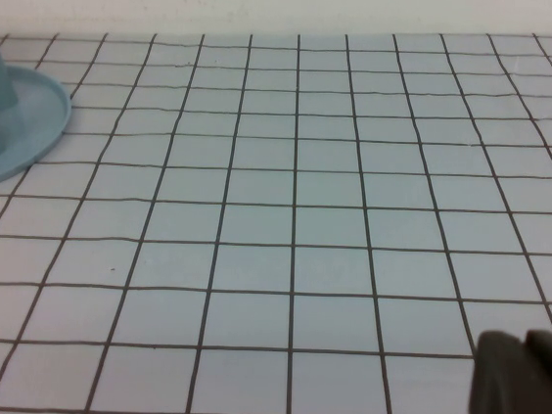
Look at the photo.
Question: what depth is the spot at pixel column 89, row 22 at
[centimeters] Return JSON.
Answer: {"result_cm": 55.5}

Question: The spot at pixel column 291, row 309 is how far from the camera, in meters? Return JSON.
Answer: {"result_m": 0.329}

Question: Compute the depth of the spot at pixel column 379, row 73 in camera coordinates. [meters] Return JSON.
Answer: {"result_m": 0.525}

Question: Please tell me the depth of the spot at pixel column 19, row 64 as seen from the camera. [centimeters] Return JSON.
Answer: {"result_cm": 51.6}

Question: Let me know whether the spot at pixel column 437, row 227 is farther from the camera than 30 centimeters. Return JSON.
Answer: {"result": true}

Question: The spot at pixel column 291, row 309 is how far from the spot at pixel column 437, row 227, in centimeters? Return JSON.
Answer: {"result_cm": 11.8}

